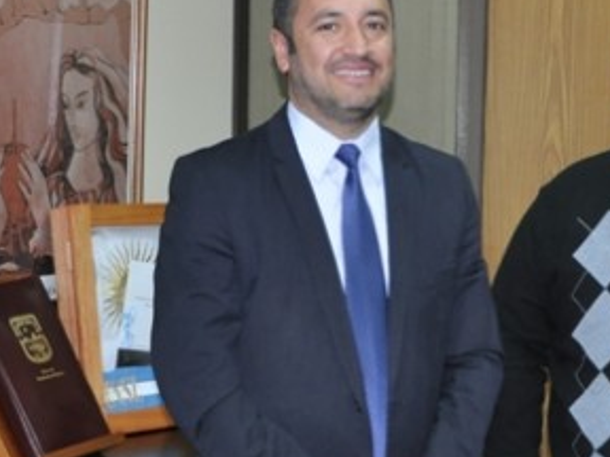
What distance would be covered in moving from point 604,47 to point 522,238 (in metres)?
1.24

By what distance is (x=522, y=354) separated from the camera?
226cm

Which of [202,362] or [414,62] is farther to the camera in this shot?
[414,62]

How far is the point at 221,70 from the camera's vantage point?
150 inches

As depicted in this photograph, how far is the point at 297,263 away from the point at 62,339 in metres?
1.06

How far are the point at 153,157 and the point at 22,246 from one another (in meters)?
0.53

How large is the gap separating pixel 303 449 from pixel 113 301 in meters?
1.26

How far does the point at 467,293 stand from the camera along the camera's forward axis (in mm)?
2227

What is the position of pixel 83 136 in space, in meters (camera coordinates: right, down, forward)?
(-0.48, -0.20, 3.35)

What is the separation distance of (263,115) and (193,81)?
0.77ft

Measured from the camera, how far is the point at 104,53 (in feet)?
11.1

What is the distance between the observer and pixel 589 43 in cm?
341

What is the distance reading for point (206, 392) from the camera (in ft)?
6.68

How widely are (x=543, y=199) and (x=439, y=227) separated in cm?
17

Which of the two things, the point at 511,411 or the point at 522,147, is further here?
the point at 522,147

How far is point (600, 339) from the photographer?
6.92 feet

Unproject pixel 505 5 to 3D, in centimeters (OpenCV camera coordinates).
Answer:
(46, -51, 350)

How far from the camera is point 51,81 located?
3.25m

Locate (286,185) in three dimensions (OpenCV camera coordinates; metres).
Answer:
(-0.02, -0.06, 2.13)

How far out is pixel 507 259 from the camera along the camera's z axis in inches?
90.1

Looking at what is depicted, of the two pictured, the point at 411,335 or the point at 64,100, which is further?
the point at 64,100
